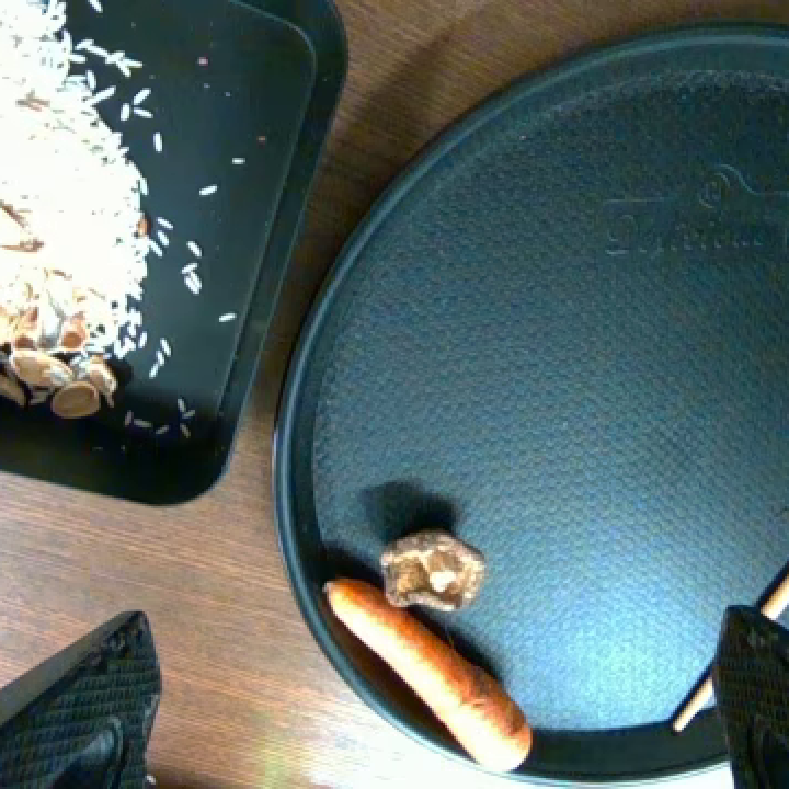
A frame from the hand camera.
Direction to move the gripper sideways, away from the round tray @ 671,277: left.
The translation of the carrot @ 463,693 that puts it where the round tray @ 671,277 is, in camera coordinates, is 8.8 cm right, 18.8 cm up and 2.2 cm back.
